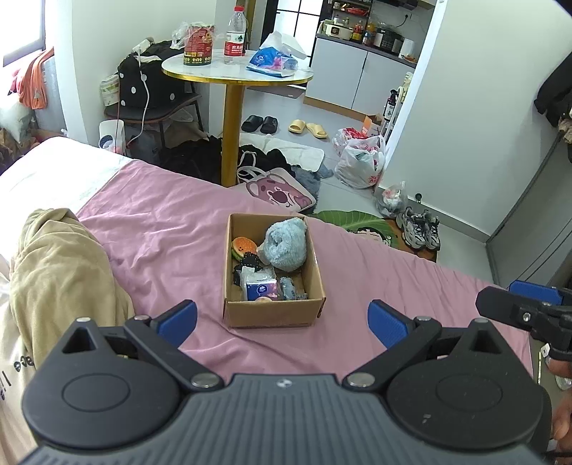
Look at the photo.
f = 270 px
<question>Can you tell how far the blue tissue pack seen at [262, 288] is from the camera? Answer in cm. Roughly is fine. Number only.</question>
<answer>43</answer>
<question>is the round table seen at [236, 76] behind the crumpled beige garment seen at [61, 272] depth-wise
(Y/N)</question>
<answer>Y</answer>
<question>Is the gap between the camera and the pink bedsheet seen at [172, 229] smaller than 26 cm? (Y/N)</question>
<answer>N</answer>
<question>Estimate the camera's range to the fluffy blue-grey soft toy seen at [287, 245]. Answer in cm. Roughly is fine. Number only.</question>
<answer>46</answer>
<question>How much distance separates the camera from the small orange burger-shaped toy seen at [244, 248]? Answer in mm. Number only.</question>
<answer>518</answer>
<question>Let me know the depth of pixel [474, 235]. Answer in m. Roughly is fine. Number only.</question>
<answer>1.44</answer>
